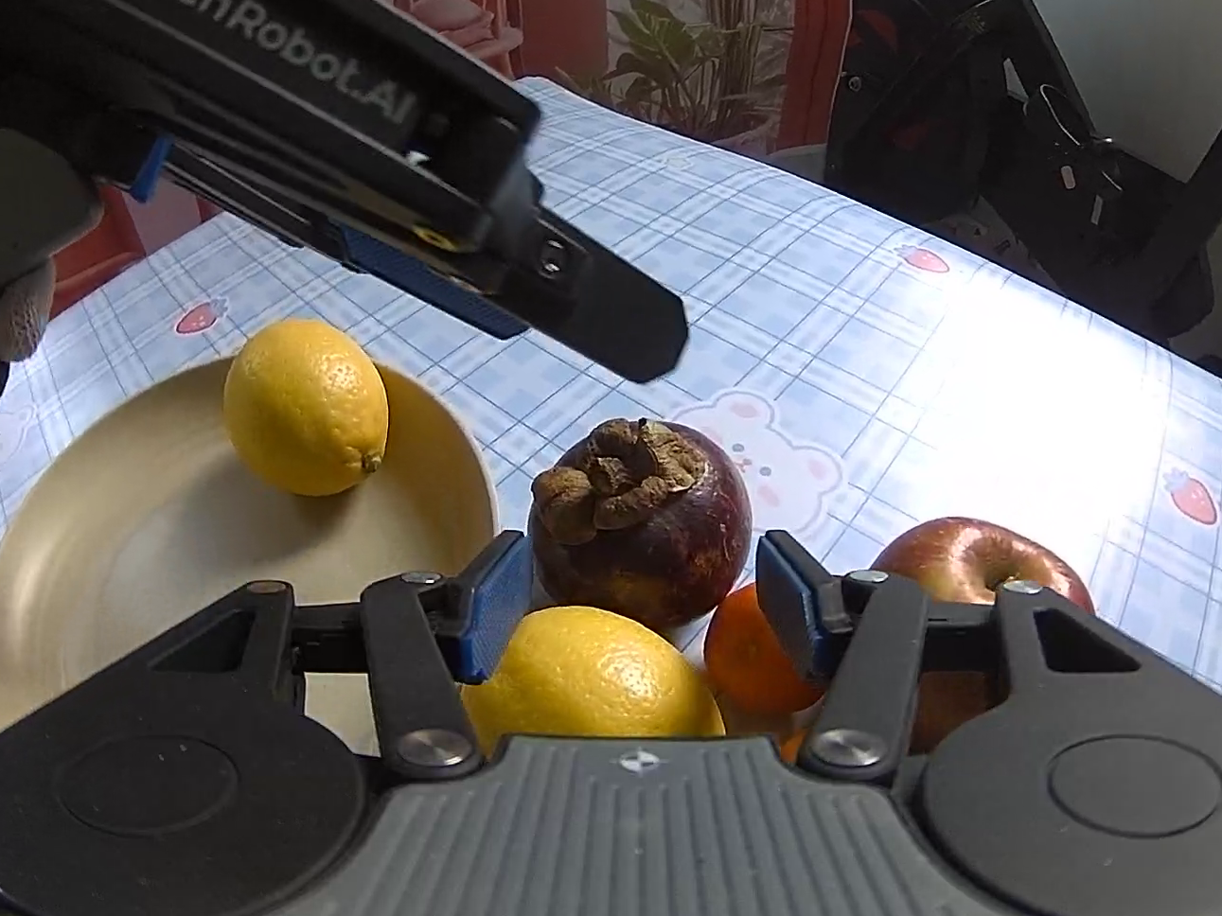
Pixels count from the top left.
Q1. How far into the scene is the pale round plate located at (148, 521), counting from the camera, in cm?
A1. 21.1 centimetres

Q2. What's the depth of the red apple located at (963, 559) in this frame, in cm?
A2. 14.6 centimetres

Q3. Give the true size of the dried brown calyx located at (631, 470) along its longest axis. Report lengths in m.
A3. 0.039 metres

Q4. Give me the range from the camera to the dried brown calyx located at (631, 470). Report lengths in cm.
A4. 16.8 centimetres

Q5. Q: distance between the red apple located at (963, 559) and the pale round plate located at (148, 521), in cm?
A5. 26.0 centimetres

